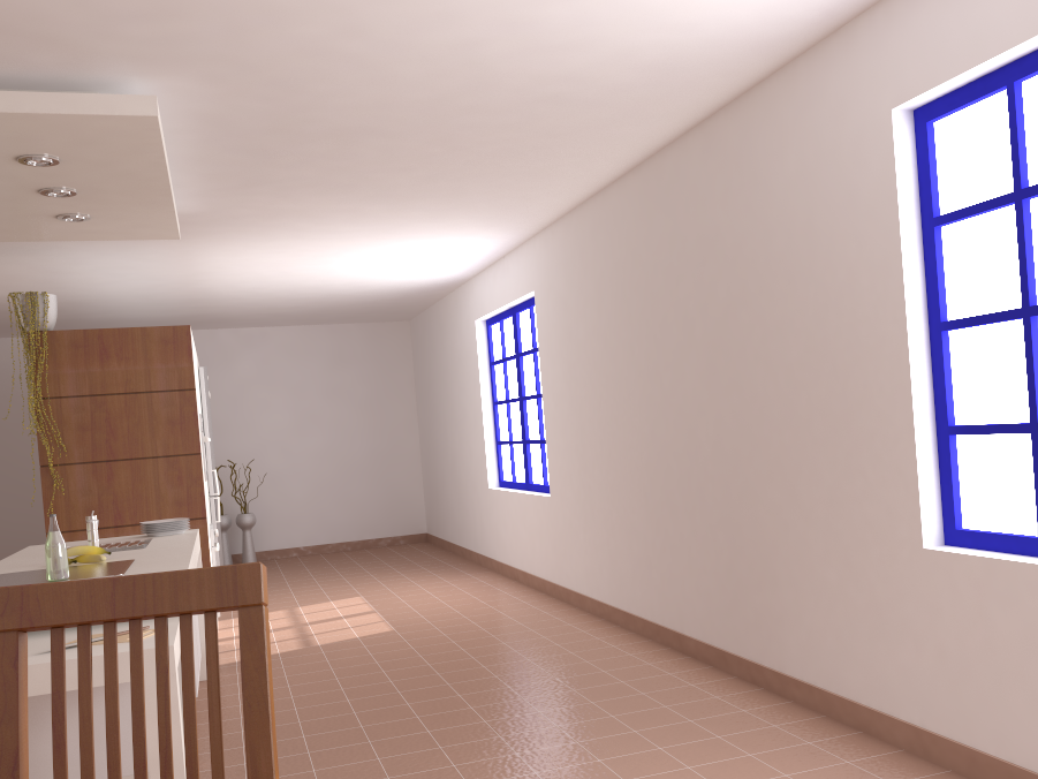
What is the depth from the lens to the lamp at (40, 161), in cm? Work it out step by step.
Edge pixels: (16, 161), (59, 159)
Physical size across the view: about 16.0 cm
Size in pixels = sqrt((59 - 16)^2 + (161 - 159)^2) = 43 px
Focal length: about 1020 px
Depth = focal length * physical size / size in pixels = 1020 * 16.0 / 43 = 379.5 cm
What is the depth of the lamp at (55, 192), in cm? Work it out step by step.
Edge pixels: (39, 193), (76, 191)
Physical size across the view: about 16.1 cm
Size in pixels = sqrt((76 - 39)^2 + (193 - 191)^2) = 37 px
Depth = focal length * physical size / size in pixels = 1020 * 16.1 / 37 = 443.8 cm
